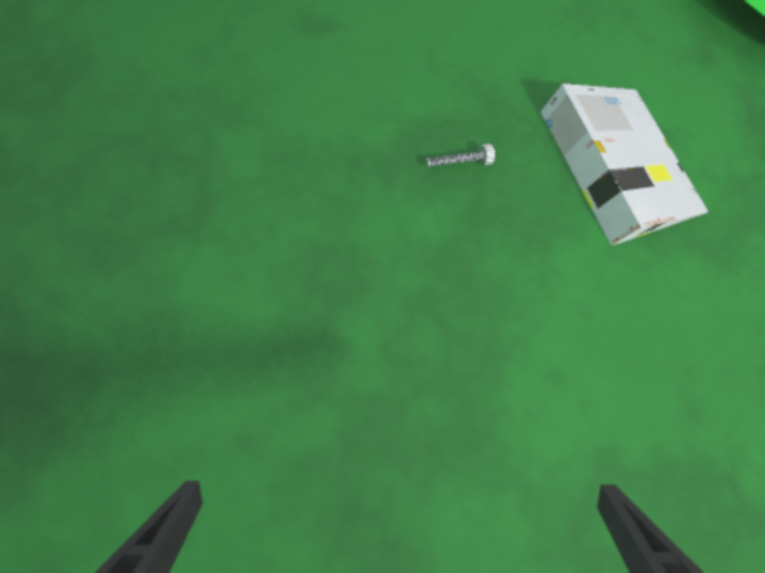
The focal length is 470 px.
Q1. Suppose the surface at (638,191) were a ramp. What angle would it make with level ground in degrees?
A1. 18 degrees.

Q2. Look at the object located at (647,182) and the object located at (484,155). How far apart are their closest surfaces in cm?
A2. 4.2 cm.

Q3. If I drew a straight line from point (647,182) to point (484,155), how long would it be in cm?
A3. 8.1 cm.

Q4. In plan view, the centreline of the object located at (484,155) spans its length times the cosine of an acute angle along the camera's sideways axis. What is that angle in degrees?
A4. 15 degrees.

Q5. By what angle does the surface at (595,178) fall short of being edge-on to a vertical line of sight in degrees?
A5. 0 degrees.

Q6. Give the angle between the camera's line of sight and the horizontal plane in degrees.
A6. 69 degrees.

